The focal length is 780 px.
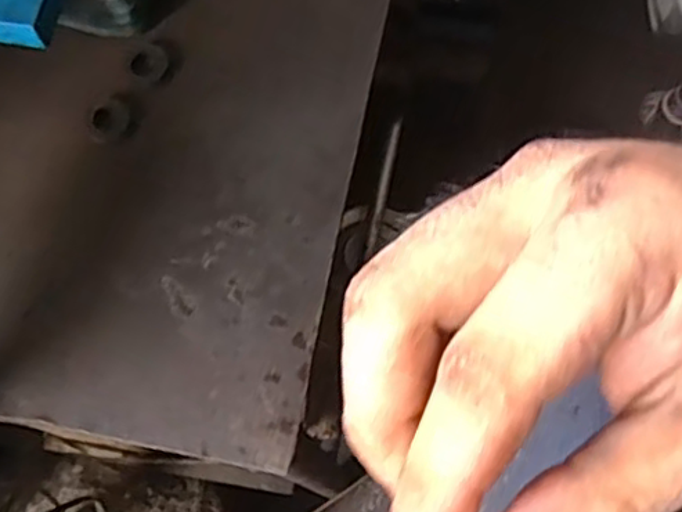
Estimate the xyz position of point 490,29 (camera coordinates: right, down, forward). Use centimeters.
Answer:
(26.4, -39.6, 136.1)

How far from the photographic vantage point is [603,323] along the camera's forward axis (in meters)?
0.14

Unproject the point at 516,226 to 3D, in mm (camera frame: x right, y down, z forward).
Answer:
(36, -6, 157)

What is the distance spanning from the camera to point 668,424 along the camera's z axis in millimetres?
153

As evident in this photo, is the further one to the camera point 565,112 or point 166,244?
point 565,112

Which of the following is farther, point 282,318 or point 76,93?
point 76,93

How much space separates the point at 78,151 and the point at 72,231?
67 millimetres

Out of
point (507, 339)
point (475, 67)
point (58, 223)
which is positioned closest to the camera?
point (507, 339)

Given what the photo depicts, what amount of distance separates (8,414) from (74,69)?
28.2cm

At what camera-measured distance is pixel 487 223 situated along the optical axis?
0.512 ft

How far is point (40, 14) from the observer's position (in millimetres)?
589

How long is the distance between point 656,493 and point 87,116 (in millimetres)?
590

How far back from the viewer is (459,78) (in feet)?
4.40

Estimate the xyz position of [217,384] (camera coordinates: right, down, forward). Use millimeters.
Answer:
(-89, 94, 577)

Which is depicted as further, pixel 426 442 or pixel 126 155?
pixel 126 155

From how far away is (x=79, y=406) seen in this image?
582 mm

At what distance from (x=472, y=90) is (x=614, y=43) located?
0.30 meters

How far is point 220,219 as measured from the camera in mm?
618

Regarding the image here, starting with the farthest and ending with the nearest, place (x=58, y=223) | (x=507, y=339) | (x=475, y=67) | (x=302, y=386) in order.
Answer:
(x=475, y=67), (x=58, y=223), (x=302, y=386), (x=507, y=339)

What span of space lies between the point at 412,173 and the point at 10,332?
84.4 centimetres

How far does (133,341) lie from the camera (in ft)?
1.96

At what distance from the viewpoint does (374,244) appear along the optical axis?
1.28 m
